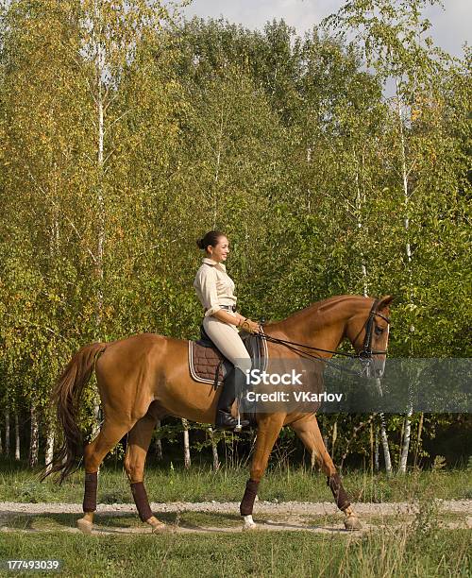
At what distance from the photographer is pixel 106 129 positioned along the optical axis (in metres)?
37.0

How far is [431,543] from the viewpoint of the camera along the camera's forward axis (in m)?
14.1

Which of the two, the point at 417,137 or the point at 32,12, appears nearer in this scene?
the point at 417,137

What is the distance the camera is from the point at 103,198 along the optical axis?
34094 mm

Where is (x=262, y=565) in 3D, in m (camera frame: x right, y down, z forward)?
(0.22, 2.24, 14.16)

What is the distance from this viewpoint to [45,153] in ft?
117

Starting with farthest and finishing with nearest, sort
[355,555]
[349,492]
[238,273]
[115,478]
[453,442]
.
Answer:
[453,442] > [238,273] > [115,478] > [349,492] > [355,555]

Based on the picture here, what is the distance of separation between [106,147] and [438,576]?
2614cm

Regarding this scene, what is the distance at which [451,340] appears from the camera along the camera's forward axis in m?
31.1

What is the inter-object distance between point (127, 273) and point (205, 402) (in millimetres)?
16697

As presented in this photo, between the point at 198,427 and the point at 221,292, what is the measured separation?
53.9ft

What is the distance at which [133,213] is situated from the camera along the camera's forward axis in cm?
3537

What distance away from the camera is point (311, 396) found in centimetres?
1805

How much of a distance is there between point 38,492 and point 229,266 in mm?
14842

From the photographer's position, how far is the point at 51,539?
16.4m

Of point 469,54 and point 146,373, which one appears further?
point 469,54

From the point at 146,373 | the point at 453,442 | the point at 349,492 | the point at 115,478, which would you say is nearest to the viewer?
the point at 146,373

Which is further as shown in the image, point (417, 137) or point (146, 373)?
point (417, 137)

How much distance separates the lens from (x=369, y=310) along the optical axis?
18031mm

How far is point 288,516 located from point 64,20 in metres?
22.3

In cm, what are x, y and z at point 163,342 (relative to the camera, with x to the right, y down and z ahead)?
(-76, 56, 1833)

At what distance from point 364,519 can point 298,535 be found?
2147 mm

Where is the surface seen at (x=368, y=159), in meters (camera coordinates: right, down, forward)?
(2.66, -2.61, 35.09)
